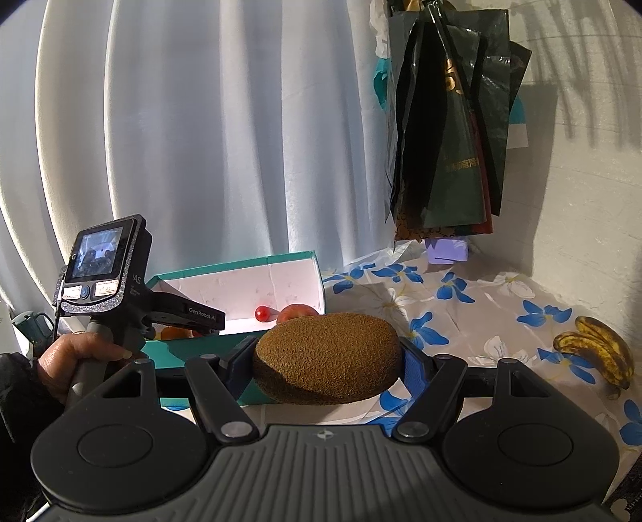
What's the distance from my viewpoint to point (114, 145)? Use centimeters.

39.0 centimeters

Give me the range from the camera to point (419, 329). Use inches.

16.5 inches

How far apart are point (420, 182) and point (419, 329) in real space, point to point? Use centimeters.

21.6 centimeters

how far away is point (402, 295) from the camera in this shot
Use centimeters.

51.8 centimeters

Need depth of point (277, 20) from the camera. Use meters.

0.418 meters

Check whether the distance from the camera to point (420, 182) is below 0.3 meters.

nope

